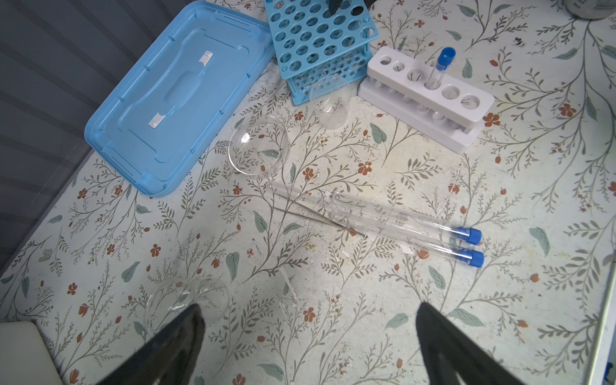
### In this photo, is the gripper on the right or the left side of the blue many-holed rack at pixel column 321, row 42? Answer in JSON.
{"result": "left"}

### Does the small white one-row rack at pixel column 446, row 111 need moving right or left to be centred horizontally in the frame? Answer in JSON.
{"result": "left"}

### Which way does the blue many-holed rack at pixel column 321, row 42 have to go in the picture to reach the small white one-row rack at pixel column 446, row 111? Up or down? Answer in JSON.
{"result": "down"}

